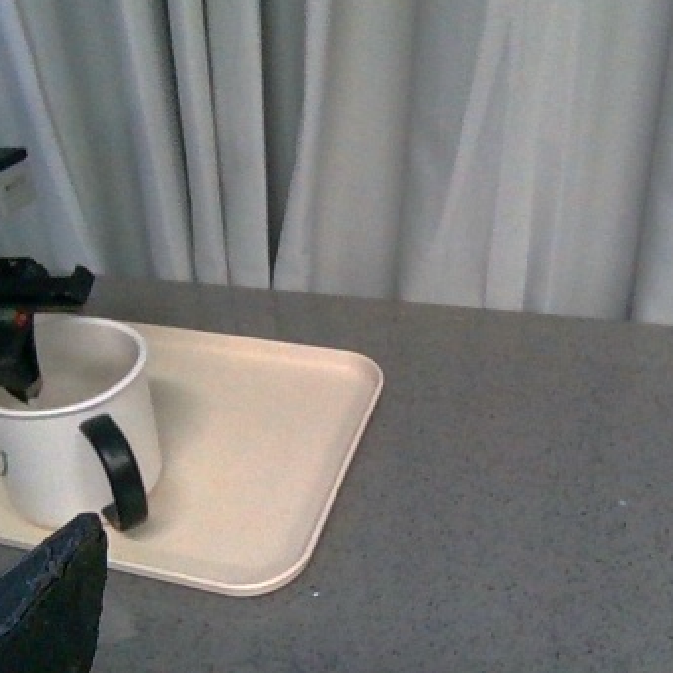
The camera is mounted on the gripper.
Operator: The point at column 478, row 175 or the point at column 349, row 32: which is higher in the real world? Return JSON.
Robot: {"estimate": "point at column 349, row 32"}
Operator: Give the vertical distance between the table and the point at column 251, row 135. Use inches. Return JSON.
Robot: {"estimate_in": 5.4}
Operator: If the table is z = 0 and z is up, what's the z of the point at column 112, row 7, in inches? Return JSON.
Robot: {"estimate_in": 9.0}
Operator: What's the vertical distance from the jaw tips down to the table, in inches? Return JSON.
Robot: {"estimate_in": 9.5}
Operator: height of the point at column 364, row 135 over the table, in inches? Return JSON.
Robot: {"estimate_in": 5.4}
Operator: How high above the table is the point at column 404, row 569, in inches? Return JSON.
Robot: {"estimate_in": 0.0}
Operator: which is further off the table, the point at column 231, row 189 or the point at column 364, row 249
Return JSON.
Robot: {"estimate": "point at column 231, row 189"}
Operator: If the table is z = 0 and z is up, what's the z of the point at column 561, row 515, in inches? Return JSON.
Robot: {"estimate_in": 0.0}
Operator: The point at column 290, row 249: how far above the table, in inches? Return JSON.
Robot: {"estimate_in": 1.5}
